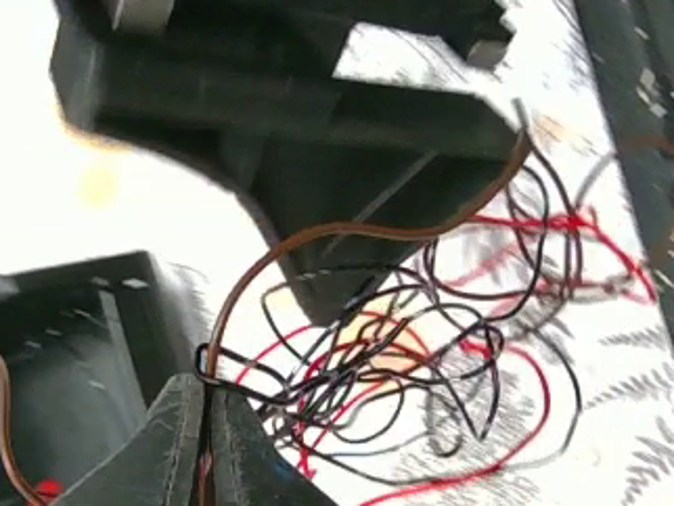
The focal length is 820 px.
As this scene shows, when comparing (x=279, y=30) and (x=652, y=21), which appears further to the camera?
(x=652, y=21)

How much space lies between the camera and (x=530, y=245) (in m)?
0.341

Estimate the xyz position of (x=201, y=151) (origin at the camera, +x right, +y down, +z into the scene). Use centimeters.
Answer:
(-2.6, -1.9, 15.6)

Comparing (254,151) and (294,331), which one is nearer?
(254,151)

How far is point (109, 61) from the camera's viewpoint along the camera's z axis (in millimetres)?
131

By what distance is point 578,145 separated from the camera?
0.339 m

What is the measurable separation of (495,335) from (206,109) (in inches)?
8.78

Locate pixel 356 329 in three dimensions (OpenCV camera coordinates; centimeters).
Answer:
(0.8, 3.3, 35.8)

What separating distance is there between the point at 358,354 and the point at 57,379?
0.528 feet

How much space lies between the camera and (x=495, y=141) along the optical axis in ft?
0.601

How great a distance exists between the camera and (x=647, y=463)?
320mm

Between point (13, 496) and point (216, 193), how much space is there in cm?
19.4

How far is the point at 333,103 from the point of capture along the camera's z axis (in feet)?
0.519

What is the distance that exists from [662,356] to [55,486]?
0.286m

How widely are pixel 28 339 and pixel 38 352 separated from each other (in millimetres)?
16

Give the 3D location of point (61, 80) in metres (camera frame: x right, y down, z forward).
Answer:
(-0.048, -0.030, 0.141)

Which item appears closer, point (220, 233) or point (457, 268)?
point (457, 268)

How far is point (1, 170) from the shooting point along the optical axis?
43.4 centimetres

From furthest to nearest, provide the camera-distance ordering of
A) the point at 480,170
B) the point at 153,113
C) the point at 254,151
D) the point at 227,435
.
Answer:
the point at 480,170
the point at 254,151
the point at 153,113
the point at 227,435

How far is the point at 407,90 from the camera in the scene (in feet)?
0.582

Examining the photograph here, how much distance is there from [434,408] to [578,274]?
7.8cm

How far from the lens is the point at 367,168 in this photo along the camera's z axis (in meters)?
0.191

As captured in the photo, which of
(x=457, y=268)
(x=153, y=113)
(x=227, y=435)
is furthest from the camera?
(x=457, y=268)
